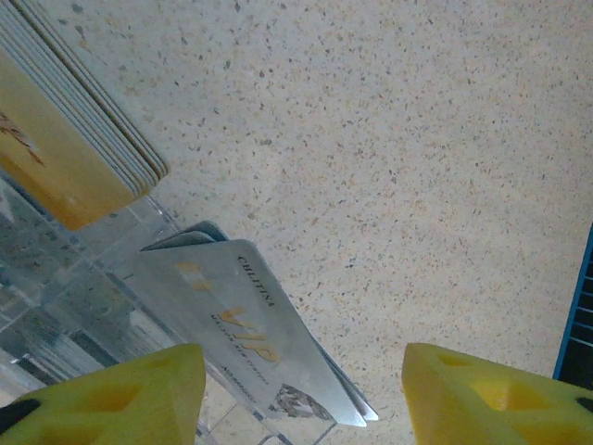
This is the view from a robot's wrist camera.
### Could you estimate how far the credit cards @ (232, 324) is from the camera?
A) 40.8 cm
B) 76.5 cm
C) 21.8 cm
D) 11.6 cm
D)

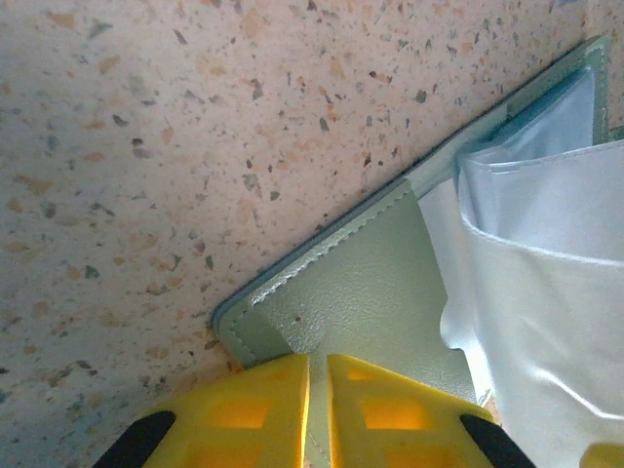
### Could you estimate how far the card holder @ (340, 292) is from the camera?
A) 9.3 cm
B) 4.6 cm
A)

